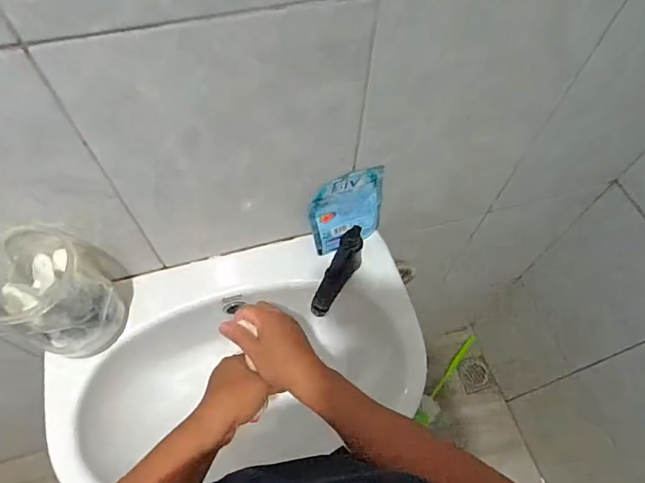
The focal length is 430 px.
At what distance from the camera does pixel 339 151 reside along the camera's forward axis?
0.47 meters

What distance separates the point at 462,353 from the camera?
1.38 m

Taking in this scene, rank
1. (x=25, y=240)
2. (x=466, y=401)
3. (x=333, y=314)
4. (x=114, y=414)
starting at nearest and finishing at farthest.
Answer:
(x=25, y=240) < (x=114, y=414) < (x=333, y=314) < (x=466, y=401)

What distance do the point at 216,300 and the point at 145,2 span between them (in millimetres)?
367

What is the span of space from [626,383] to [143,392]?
0.98 meters

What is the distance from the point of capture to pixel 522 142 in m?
0.56

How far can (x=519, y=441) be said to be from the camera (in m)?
1.28

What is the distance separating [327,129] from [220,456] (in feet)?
1.32

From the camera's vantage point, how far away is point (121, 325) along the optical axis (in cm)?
52.1

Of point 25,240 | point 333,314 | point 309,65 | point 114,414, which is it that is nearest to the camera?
point 309,65

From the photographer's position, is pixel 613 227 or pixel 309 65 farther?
pixel 613 227

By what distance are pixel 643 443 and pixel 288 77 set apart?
1096mm

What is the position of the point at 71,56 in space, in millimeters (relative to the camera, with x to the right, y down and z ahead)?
(-173, -127, 295)

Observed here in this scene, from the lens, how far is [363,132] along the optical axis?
45.3 cm

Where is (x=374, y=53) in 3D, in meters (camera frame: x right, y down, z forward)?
(0.045, -0.162, 0.372)

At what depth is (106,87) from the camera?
0.32 meters

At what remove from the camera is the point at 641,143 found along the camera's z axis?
0.71 m

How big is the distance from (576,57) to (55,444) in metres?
0.70

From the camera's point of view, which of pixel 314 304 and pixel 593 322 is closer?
pixel 314 304

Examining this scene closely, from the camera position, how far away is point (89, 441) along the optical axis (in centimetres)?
49.9

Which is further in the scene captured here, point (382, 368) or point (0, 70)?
point (382, 368)

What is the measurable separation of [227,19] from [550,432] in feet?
4.35

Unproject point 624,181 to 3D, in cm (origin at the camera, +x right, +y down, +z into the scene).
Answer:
(53.1, -10.6, 76.0)
